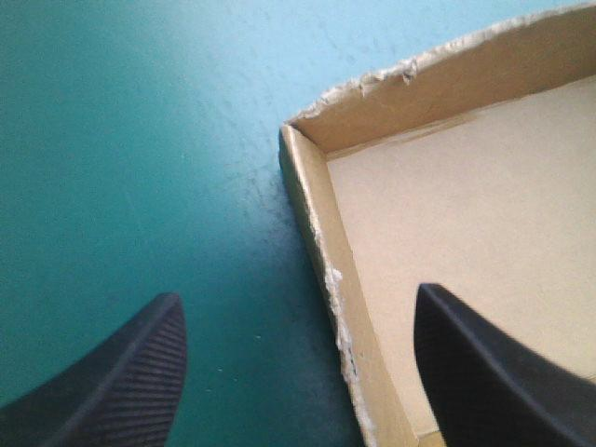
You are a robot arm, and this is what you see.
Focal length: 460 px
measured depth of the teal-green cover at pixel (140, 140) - 11.1 in
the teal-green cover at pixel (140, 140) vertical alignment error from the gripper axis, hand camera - up: 0.3 in
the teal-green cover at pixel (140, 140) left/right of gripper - left
